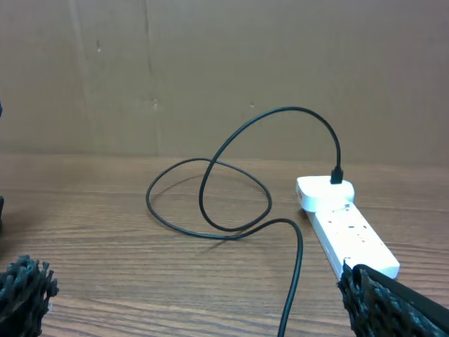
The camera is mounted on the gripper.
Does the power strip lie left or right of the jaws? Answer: right
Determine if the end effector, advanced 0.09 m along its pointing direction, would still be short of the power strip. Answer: yep
